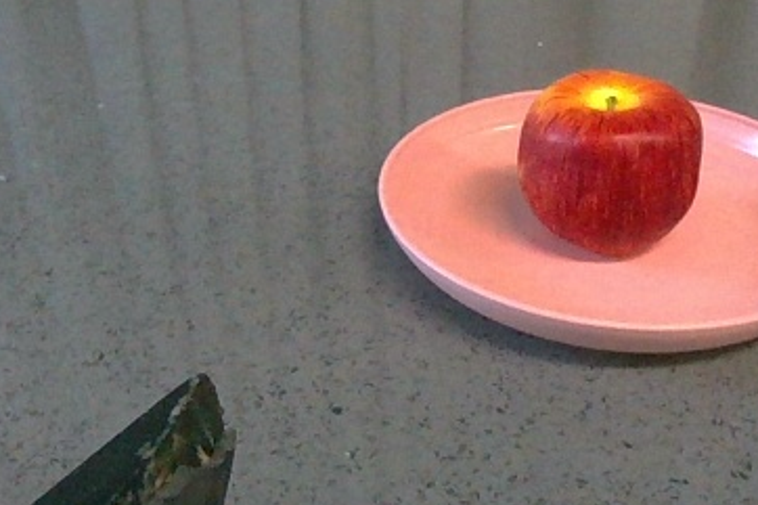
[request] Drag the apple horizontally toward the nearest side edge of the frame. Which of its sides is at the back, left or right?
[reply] left
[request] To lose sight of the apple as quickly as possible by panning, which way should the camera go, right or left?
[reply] left
